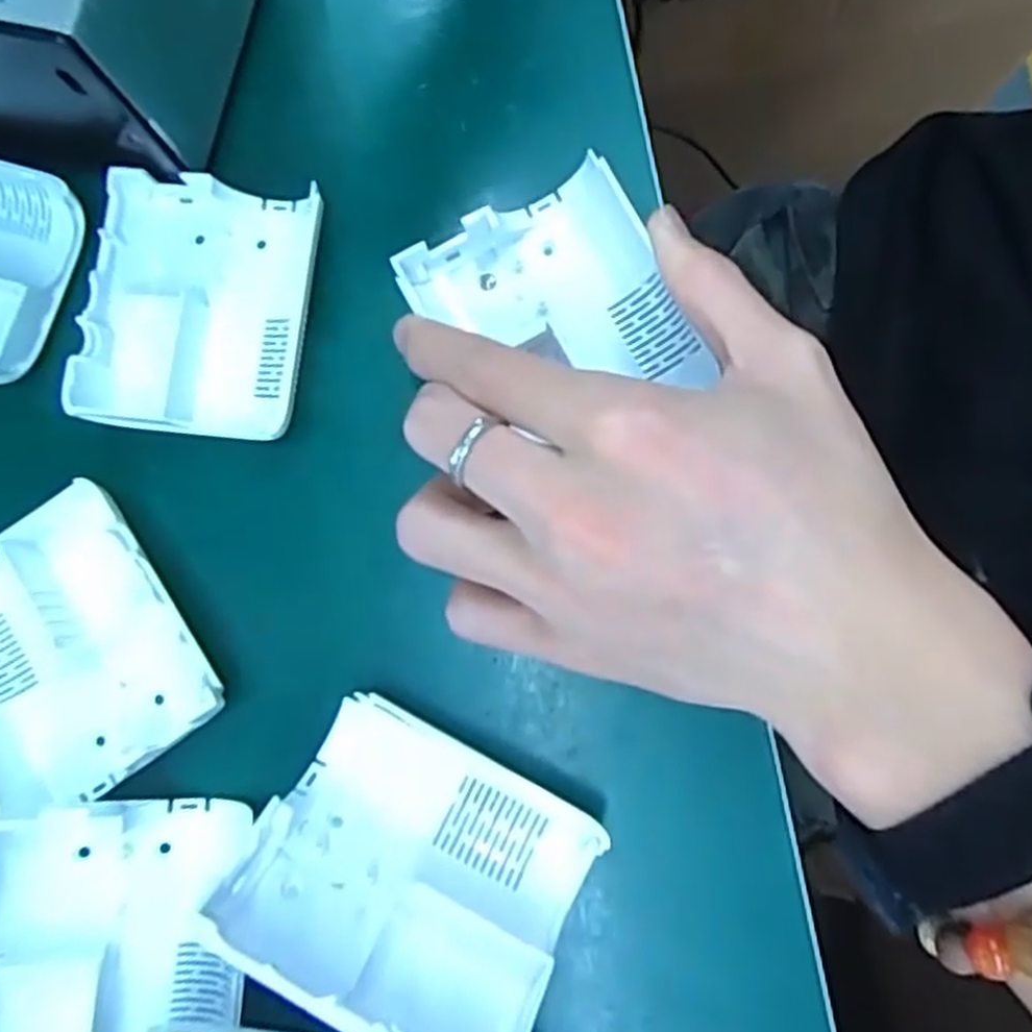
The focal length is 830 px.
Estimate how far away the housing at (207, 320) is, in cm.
26.1
